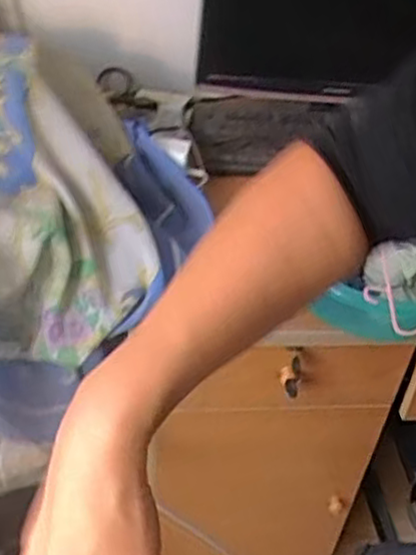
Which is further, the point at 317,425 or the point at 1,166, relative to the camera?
the point at 317,425

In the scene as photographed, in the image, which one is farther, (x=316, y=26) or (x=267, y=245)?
(x=316, y=26)

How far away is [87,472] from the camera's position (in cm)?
32.2

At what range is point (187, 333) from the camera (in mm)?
338

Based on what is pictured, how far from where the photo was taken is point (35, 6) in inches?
41.93

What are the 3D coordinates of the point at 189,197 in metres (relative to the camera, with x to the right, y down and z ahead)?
(-0.024, -0.105, 0.900)

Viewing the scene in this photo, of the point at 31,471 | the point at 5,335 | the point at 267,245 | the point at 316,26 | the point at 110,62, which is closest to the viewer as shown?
the point at 267,245

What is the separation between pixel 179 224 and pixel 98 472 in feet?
1.945

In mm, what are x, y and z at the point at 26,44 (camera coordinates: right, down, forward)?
(-210, -269, 785)

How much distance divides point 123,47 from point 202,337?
926mm

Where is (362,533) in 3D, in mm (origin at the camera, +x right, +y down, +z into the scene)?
(296, 487, 1353)

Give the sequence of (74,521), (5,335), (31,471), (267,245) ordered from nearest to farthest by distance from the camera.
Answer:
(74,521) → (267,245) → (5,335) → (31,471)

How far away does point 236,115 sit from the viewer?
1.050 meters

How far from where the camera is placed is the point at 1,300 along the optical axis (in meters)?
0.706

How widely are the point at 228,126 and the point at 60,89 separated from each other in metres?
0.309

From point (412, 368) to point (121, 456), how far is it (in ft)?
2.039

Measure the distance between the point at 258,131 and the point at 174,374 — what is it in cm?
75.5

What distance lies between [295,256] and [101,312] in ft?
1.360

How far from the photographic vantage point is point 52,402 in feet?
2.675

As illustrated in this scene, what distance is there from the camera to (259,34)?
0.968 meters

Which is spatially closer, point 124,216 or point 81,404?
point 81,404

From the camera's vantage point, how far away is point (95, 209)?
0.775 metres

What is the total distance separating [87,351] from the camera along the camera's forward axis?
741mm
